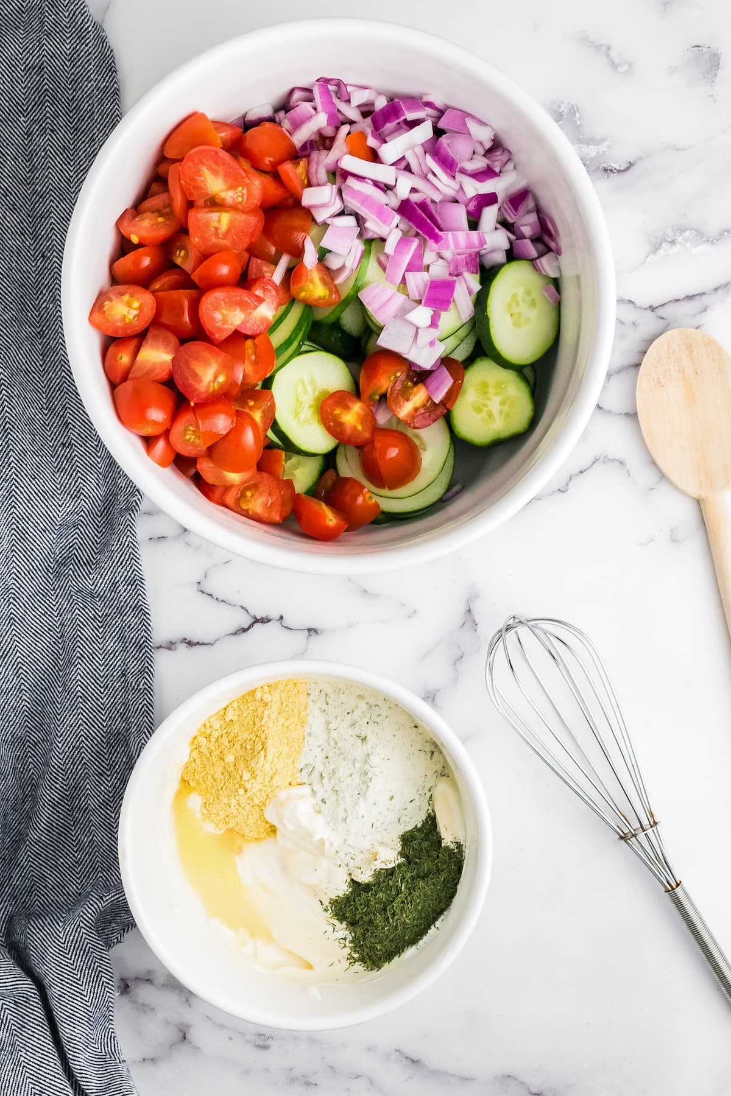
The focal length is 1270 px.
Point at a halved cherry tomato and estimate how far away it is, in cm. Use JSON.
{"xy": [219, 180], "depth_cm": 56.9}
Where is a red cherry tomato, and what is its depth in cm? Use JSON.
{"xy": [223, 228], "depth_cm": 57.4}
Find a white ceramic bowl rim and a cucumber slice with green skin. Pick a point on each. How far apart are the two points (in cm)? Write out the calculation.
White ceramic bowl rim: at (425, 539), depth ~ 59.6 cm
Cucumber slice with green skin: at (426, 449), depth ~ 63.2 cm
Gap across the image ~ 4.6 cm
Depth gap = 63.2 - 59.6 = 3.6 cm
Distance = sqrt(gap across the image**2 + depth gap**2) = sqrt(4.6**2 + 3.6**2) = 5.8 cm
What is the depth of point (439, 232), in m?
0.601
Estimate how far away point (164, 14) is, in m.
0.658
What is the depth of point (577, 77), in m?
0.662
